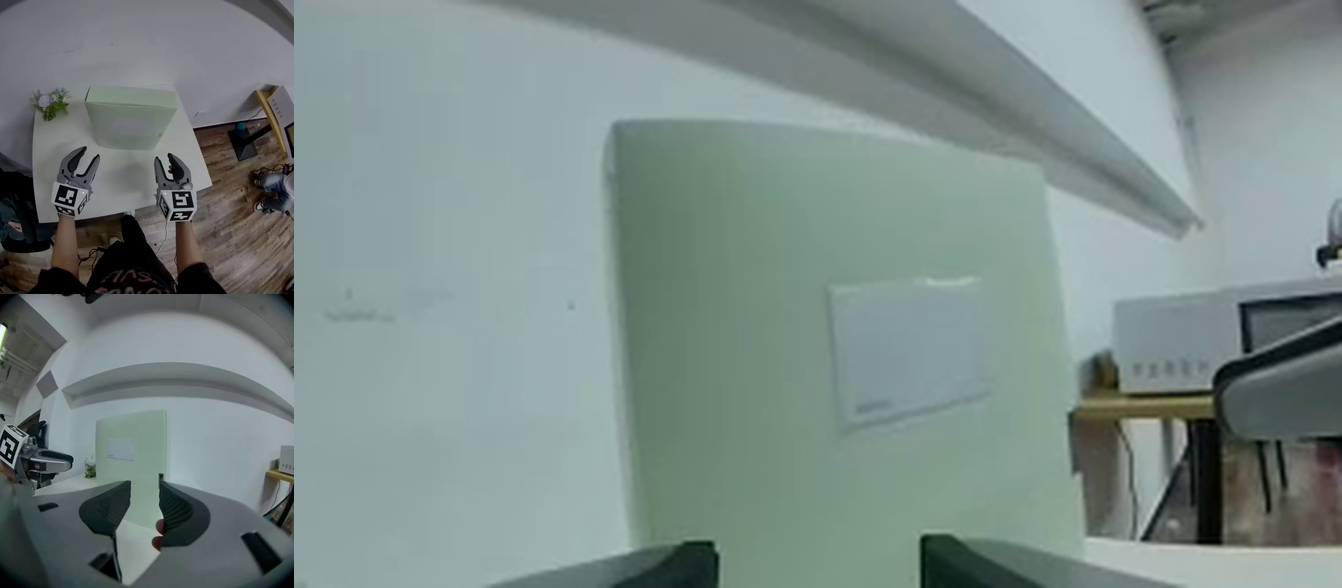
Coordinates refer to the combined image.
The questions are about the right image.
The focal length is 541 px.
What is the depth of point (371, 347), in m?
0.341
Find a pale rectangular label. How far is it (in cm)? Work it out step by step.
Location: (912, 351)
Endpoints: (906, 282), (916, 415)
Size in pixels = sqrt((916 - 906)^2 + (415 - 282)^2) = 133 px
True size ≈ 5.7 cm
Distance from the camera = focal length * true size / size in pixels = 541 * 5.7 / 133 = 23.2 cm
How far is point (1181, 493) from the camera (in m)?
2.149
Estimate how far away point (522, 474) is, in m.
0.407
